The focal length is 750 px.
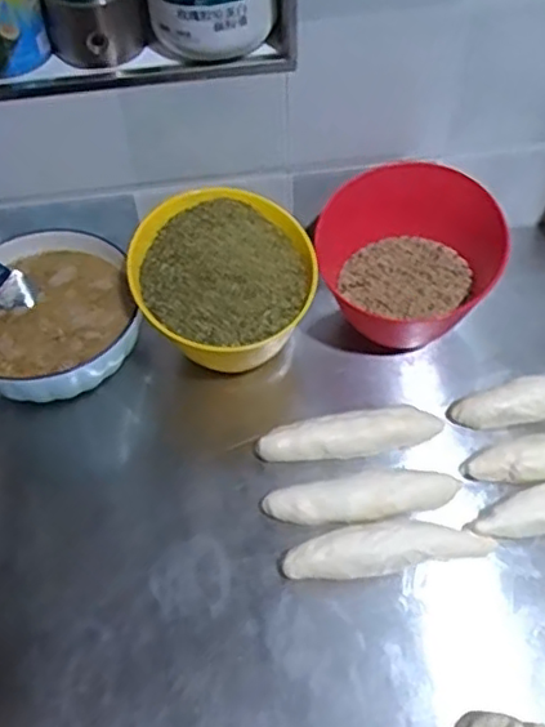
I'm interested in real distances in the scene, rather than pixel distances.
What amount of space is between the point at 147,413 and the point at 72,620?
22.4 centimetres

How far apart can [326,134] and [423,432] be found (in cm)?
29.0

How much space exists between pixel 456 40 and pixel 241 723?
56.3cm

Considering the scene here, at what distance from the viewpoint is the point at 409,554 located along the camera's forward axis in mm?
581

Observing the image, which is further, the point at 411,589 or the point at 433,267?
the point at 433,267

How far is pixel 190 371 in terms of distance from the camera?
74.9 cm

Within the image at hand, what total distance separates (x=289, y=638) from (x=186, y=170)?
1.470ft

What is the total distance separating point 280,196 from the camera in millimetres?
749

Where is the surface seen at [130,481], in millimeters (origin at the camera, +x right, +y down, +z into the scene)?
(-125, 104, 659)

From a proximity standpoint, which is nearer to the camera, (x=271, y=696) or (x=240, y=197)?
(x=271, y=696)

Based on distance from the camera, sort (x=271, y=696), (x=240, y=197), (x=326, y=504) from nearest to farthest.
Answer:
(x=271, y=696) → (x=326, y=504) → (x=240, y=197)

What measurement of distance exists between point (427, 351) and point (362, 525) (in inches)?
7.85

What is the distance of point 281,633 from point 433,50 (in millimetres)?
492

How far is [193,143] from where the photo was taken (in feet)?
2.35

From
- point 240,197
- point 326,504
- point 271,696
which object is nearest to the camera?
point 271,696

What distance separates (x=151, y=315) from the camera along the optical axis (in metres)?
0.63

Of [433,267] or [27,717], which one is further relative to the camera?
[433,267]

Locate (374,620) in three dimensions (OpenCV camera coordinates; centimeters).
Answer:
(7.7, 19.5, 58.0)

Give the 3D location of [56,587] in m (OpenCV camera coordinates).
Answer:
(-0.174, 0.180, 0.602)

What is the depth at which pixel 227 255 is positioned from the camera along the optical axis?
0.63 metres

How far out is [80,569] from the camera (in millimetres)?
610

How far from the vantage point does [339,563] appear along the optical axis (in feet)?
1.90

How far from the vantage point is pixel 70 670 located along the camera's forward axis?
0.56m
